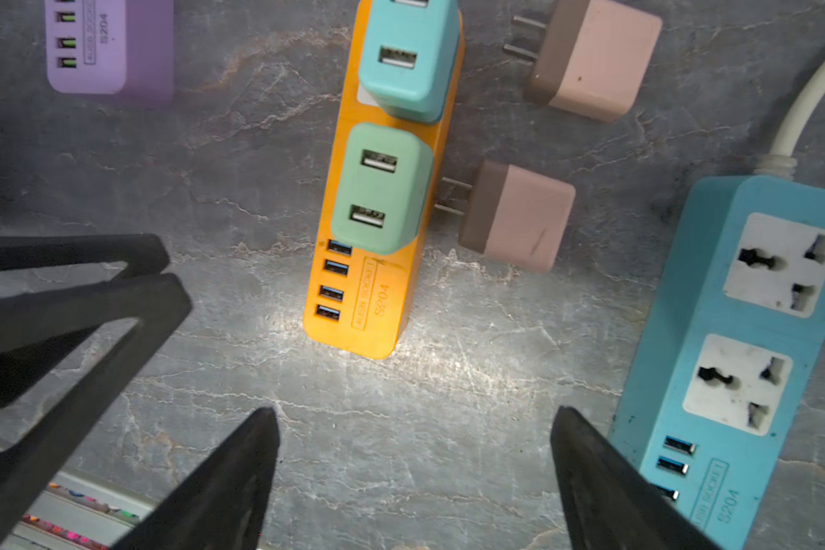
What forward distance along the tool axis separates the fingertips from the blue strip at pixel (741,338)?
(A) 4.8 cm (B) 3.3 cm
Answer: A
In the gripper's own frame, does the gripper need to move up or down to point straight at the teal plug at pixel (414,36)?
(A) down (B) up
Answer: B
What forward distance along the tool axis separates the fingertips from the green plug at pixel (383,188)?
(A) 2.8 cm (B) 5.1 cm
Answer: B
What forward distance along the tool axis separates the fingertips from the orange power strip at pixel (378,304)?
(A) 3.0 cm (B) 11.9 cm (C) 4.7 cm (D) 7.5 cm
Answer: D
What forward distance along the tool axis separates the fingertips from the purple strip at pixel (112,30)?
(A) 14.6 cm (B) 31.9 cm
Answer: A
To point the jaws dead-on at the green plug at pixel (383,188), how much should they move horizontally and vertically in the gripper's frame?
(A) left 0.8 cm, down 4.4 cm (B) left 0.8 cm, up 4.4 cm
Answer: B
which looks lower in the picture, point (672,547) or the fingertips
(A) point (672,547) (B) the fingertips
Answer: A
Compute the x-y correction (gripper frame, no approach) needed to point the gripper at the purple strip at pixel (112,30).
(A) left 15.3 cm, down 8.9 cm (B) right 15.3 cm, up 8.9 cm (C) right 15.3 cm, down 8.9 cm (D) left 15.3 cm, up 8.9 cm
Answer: D
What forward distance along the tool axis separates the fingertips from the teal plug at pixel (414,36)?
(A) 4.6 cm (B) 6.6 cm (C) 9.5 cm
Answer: B
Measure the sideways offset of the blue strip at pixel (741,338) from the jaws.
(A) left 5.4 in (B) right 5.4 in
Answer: B
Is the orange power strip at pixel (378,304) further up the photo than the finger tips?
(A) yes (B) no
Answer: A
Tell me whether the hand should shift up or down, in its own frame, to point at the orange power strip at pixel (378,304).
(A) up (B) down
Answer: B
